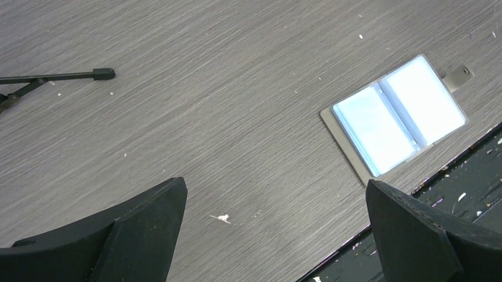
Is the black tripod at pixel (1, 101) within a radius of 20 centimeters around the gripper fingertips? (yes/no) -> No
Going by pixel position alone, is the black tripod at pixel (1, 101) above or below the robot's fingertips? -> Above
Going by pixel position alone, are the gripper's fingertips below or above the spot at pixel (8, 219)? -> Above
